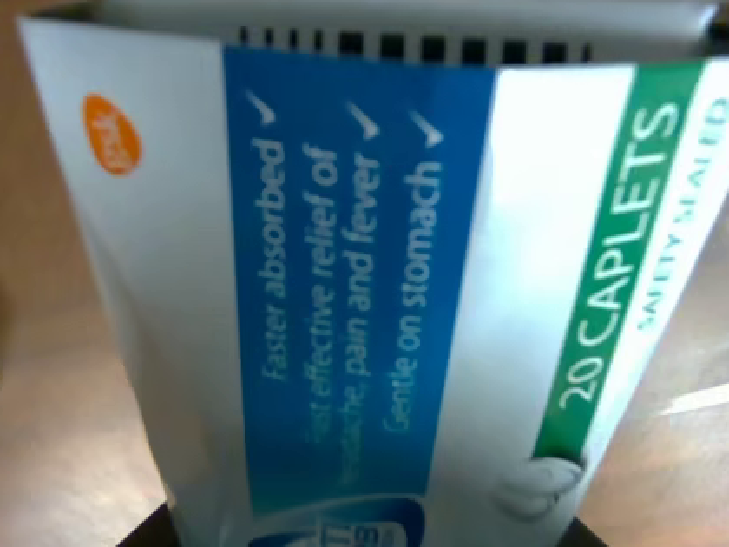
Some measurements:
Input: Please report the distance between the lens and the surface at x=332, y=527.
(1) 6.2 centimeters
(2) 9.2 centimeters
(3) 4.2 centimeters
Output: 1
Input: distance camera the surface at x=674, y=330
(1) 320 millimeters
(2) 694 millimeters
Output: 1
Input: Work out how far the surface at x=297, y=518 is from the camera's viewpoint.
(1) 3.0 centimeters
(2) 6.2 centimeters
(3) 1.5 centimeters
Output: 2
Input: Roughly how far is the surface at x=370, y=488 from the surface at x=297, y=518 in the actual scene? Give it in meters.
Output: 0.009 meters
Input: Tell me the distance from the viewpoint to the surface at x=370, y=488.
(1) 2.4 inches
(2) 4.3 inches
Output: 1
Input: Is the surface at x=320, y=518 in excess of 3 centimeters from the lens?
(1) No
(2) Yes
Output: 2
